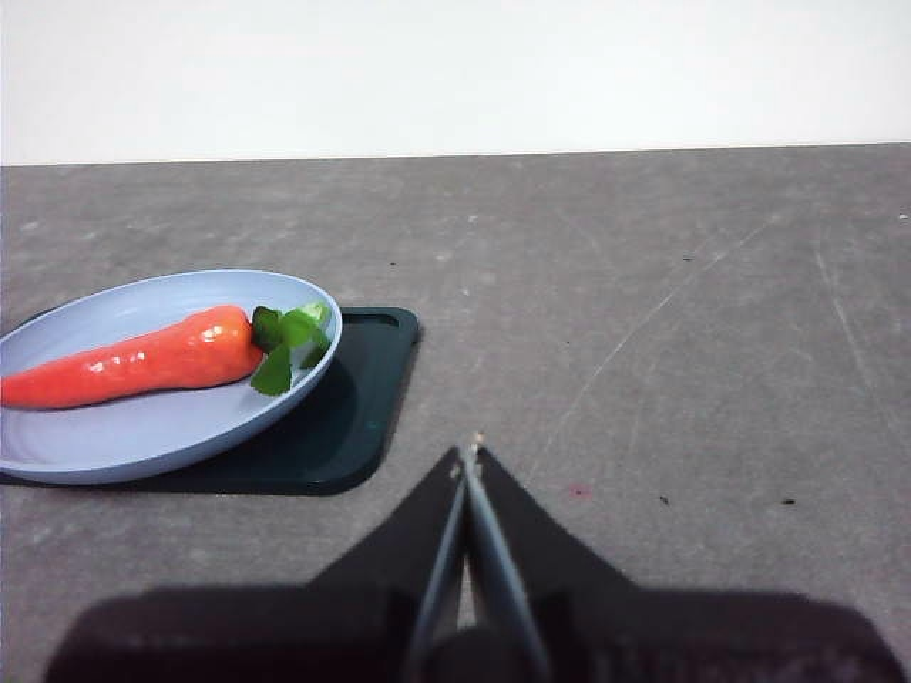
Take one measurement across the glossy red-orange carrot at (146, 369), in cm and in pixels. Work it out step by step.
Real size ~ 11.8 cm
Endpoints: (30, 408), (251, 335)
Size in pixels = sqrt((251 - 30)**2 + (408 - 335)**2) = 233 px
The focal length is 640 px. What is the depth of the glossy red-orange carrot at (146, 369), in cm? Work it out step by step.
Distance = focal length * real size / size in pixels = 640 * 11.8 / 233 = 32.4 cm
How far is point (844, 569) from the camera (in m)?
0.25
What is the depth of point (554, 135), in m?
0.72
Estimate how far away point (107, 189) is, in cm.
69.9
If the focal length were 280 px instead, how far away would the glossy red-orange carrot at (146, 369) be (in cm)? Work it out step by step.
Distance = focal length * real size / size in pixels = 280 * 11.8 / 233 = 14.2 cm
